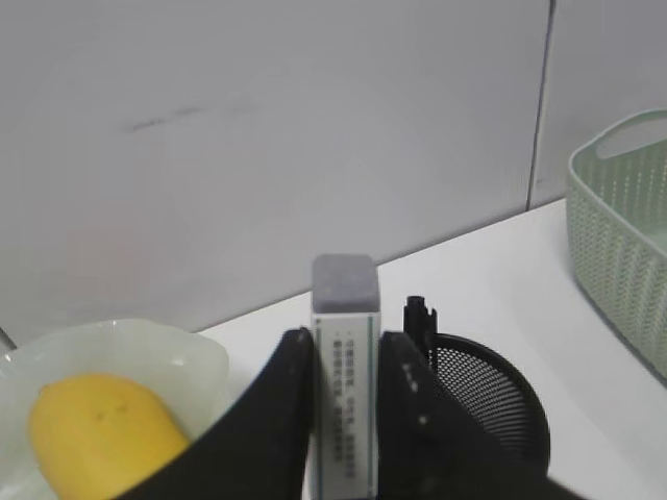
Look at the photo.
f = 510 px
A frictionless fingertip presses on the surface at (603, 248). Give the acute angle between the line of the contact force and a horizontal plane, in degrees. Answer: 7 degrees.
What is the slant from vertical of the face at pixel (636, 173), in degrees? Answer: 9 degrees.
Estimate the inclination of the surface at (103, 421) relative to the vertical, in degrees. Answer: 78 degrees.
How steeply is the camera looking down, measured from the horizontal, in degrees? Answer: 41 degrees.
